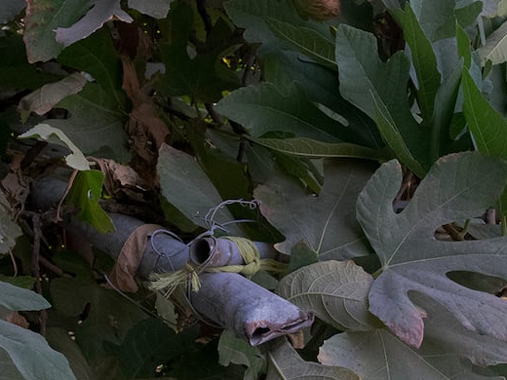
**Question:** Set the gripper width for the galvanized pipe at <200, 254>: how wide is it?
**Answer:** approx. 4.3 centimetres

